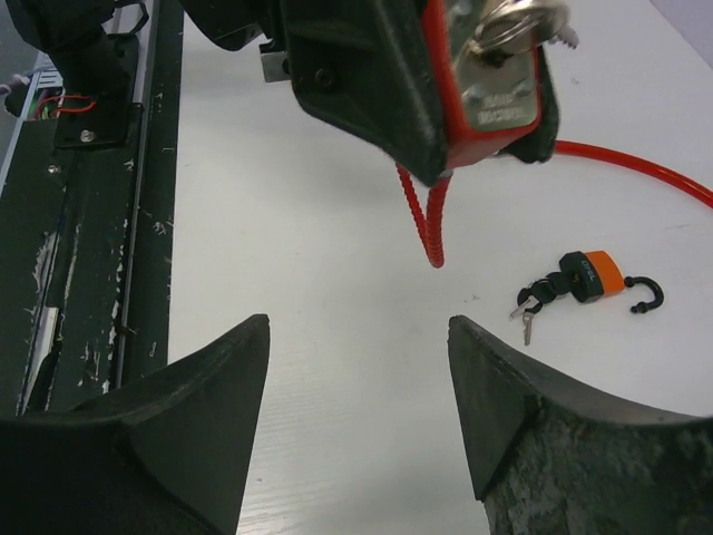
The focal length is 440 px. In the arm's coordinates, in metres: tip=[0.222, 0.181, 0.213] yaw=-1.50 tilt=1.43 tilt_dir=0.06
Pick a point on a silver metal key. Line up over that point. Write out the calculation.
Silver metal key: at (528, 317)
Going straight down, the gripper lands at: (346, 443)
Error right in the image ≈ 0.157 m
Error up in the image ≈ 0.105 m
Image right, in the arm's axes = (cos(yaw), sin(yaw)) = (cos(-1.50), sin(-1.50)) = (0.071, -0.997)
Image up, in the arm's axes = (-sin(yaw), cos(yaw)) = (0.997, 0.071)
Move = error right × image right + error up × image up = 0.157 × (0.071, -0.997) + 0.105 × (0.997, 0.071) = (0.116, -0.149) m
Target = tip + move = (0.222, 0.181) + (0.116, -0.149) = (0.338, 0.032) m
Distance to move = √(0.116² + (-0.149)²) = 0.189 m
Lined up to begin with (within 0.02 m)? 0.189 ≥ 0.02, so no
